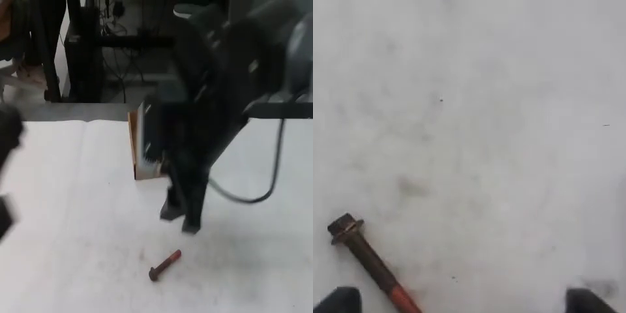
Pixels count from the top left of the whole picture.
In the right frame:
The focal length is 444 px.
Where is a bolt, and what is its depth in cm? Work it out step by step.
Pixel: (376, 269)
Opposite edges: (336, 219), (421, 309)
Size in the image = √((421 - 336)² + (309 - 219)²) = 124 px
True size ≈ 7.1 cm
Distance from the camera = focal length × true size / size in the image = 444 × 7.1 / 124 = 25.4 cm
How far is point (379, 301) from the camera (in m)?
0.252
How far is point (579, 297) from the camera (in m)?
0.110
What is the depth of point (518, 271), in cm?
26.9
